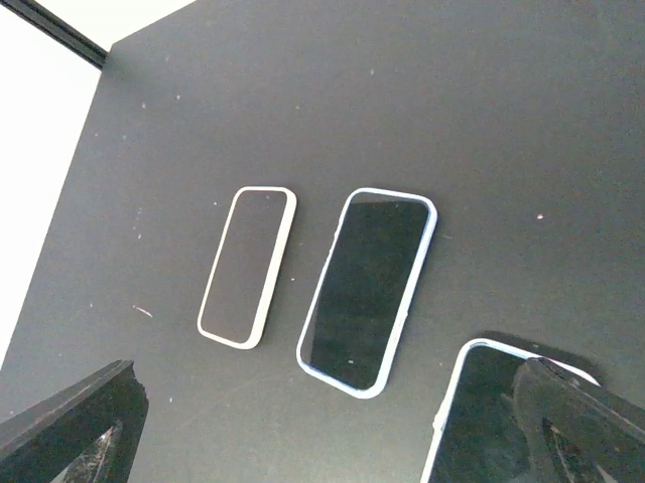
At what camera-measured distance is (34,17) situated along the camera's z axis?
677 mm

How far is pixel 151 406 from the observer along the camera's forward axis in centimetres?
40.0

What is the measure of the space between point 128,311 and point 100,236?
15.1cm

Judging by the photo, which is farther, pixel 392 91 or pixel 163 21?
pixel 163 21

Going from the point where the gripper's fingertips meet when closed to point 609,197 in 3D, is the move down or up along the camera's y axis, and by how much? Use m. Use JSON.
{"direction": "up", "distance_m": 0.061}

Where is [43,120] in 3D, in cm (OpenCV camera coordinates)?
(-49.5, -22.1, 70.3)

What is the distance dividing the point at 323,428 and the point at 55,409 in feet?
0.843

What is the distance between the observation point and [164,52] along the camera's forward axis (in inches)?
24.15

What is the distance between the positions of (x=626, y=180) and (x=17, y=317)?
32.99 inches

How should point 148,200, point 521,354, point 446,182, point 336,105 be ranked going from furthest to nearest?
point 148,200 → point 336,105 → point 446,182 → point 521,354

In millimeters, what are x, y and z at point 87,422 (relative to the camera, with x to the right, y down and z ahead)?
(-43, 33, 72)

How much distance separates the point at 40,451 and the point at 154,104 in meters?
0.606

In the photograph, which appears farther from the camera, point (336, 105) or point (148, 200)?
point (148, 200)

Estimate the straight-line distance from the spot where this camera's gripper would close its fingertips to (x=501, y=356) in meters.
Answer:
0.179

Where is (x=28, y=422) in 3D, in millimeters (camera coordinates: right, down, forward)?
(-47, 29, 63)

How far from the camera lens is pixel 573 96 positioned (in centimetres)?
26.6

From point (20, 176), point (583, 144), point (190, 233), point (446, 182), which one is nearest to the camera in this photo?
point (583, 144)

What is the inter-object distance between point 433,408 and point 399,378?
1.14 inches

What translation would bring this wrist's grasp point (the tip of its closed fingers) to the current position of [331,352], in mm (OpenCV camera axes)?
(7, 52, 210)

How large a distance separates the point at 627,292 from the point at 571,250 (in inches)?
1.42

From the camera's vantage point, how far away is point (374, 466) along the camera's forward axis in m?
0.266

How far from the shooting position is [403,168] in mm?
321

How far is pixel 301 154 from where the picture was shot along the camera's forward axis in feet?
1.274

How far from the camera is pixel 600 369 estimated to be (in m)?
0.216

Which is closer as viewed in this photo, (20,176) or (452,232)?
(452,232)

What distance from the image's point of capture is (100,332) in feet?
1.599

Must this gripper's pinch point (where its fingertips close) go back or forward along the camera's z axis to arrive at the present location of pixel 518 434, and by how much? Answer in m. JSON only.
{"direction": "forward", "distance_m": 0.123}
